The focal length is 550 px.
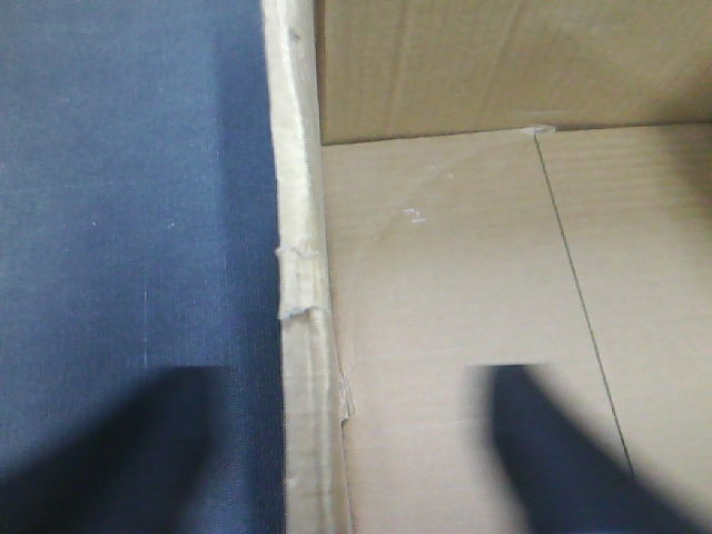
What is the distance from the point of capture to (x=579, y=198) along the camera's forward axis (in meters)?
0.34

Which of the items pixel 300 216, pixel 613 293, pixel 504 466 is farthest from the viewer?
pixel 613 293

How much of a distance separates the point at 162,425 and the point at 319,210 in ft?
0.18

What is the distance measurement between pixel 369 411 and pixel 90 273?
0.598 ft

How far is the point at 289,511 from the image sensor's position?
0.315 feet

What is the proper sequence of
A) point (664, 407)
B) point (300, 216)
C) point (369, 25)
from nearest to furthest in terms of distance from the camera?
point (300, 216)
point (369, 25)
point (664, 407)

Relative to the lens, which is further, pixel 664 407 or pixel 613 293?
pixel 613 293

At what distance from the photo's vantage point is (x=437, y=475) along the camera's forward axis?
0.866 ft

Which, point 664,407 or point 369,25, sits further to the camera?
point 664,407

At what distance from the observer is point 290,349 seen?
10.6 centimetres

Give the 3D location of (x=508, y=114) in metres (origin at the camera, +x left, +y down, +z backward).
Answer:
(-0.097, -0.076, -0.327)

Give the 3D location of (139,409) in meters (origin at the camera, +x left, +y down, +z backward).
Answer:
(0.033, 0.027, -0.088)

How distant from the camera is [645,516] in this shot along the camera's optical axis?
64 mm

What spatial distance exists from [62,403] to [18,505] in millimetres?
269

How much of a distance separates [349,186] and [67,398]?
0.20 m

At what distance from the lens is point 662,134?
1.181 feet

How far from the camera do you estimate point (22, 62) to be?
38.7cm

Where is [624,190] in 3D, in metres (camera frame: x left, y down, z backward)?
(-0.173, -0.032, -0.344)

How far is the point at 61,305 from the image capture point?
32.0 centimetres

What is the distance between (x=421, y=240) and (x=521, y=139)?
3.84 inches

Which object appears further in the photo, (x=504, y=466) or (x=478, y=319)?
(x=478, y=319)

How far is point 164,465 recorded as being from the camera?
0.08m

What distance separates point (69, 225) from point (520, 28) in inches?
10.89
